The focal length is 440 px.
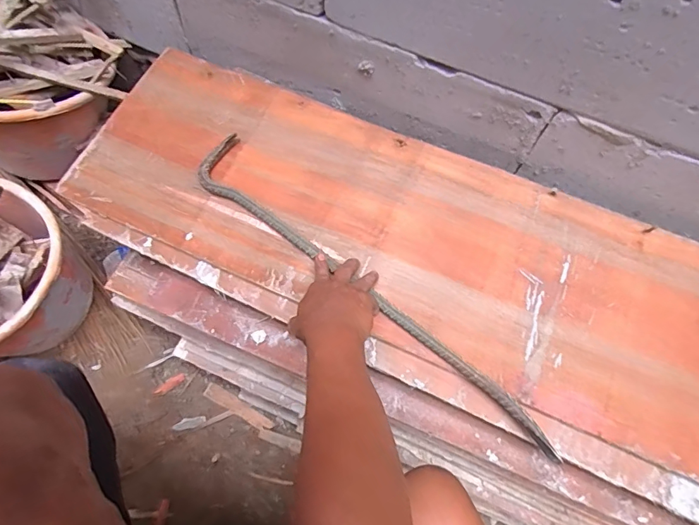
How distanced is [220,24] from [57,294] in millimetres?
522

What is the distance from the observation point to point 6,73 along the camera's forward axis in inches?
30.01

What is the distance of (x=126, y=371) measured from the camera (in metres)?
0.815

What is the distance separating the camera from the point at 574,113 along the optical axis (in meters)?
0.558

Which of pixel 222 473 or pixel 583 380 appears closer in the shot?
pixel 583 380

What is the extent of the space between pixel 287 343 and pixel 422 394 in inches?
8.01

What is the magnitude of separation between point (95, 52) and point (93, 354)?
572 mm

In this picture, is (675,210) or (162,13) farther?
(162,13)

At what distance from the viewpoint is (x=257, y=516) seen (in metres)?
0.752

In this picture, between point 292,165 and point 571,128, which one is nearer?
point 571,128

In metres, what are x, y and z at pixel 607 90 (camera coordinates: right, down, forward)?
(0.303, -0.202, 0.517)

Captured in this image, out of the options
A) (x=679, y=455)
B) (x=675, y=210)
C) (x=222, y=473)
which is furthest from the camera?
(x=222, y=473)

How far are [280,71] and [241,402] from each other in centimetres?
59.5

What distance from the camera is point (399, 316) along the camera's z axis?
56.6cm

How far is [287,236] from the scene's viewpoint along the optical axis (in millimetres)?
625

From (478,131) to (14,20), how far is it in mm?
832

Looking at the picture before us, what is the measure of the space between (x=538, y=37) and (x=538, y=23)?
1.6 cm

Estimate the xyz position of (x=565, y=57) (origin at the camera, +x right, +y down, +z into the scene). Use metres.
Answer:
(0.249, -0.235, 0.506)

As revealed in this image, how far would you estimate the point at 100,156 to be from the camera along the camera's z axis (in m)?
0.688

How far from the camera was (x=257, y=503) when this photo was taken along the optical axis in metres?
0.757

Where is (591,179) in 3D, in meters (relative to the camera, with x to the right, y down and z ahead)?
(0.349, -0.120, 0.632)

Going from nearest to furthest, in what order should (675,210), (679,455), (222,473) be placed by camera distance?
(679,455) < (675,210) < (222,473)

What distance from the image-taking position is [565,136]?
592mm
